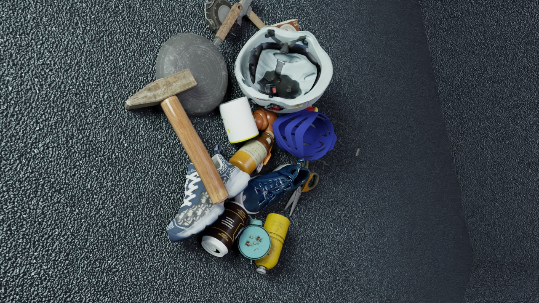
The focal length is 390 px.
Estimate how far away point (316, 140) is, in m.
1.05
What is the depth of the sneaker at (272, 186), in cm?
110.7
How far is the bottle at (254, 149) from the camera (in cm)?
106.4
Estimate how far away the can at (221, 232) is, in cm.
96.3
